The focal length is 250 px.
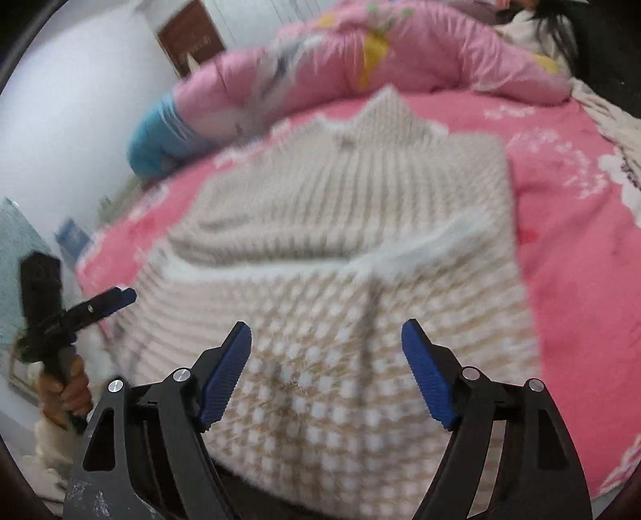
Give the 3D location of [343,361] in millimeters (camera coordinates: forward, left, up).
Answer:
(111, -10, -47)

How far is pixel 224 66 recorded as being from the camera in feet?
1.519

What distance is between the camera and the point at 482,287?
0.103 metres

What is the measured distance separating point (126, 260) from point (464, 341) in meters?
0.503

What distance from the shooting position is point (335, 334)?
11.8 centimetres

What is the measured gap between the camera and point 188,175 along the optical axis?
1.845ft

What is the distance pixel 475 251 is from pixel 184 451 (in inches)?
5.80

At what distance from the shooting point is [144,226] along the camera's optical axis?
0.429 metres

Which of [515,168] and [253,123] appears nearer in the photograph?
[515,168]

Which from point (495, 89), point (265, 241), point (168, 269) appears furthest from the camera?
point (495, 89)

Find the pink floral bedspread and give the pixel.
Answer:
(568, 280)

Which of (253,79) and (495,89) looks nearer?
(495,89)

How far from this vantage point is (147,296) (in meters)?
0.226

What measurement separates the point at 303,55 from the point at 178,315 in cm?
60.1

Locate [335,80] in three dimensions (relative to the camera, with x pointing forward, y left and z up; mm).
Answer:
(474, -30, 439)

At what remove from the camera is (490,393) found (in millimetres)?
56

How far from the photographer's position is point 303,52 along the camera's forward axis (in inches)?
16.85

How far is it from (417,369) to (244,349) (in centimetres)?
7.4
